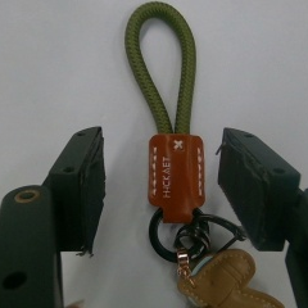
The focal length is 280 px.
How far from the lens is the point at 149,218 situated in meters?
0.14

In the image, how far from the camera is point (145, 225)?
0.14m

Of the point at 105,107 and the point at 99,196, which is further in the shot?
the point at 105,107

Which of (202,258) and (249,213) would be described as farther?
(202,258)

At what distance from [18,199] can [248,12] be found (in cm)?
13.9

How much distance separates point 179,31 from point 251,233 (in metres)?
0.10

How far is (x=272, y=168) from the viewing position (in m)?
0.08

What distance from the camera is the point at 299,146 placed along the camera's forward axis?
14.3cm

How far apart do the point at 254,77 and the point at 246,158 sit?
70mm

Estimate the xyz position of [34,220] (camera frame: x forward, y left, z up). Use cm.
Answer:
(6.4, 2.8, -1.6)

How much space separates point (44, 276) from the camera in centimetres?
5.0

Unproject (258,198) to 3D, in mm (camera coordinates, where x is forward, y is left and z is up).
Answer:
(81, -30, -13)

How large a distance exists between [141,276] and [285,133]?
0.332ft

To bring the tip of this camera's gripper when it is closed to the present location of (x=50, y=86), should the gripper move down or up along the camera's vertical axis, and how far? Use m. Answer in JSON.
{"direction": "up", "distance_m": 0.029}

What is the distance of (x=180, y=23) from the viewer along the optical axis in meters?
0.14

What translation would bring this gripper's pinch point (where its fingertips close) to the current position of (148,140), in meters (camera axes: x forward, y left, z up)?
(0.030, 0.004, 0.002)

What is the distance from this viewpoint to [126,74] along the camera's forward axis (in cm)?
13.9

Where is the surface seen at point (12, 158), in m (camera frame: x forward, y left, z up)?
(0.134, 0.069, -0.002)

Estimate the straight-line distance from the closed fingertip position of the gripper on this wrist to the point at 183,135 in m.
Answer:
0.02

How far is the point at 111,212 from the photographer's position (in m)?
0.14

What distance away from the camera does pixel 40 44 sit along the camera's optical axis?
0.14 metres

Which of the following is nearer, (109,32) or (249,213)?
(249,213)

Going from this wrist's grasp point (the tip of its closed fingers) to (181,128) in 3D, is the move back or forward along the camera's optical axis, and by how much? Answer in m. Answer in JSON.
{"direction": "forward", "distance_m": 0.026}

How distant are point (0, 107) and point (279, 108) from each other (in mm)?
139
